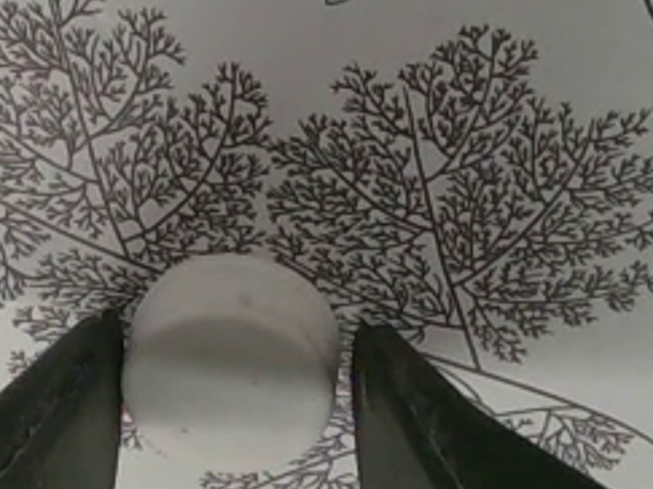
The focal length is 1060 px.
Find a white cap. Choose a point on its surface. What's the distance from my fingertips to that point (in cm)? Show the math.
Where the fingertips would meet: at (234, 344), depth ≈ 14.9 cm
White cap: at (232, 347), depth ≈ 14.1 cm
Ahead = object depth − fingertip depth = 14.1 − 14.9 = -0.8 cm
Right of the fingertips ≈ 0.0 cm
Down from the fingertips ≈ -0.1 cm
Distance = √(ahead² + right² + down²) = √((-0.8)² + 0.0² + (-0.1)²) = 0.8 cm
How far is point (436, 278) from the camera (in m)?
0.14
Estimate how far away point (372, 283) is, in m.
0.14
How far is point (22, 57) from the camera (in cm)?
13.3
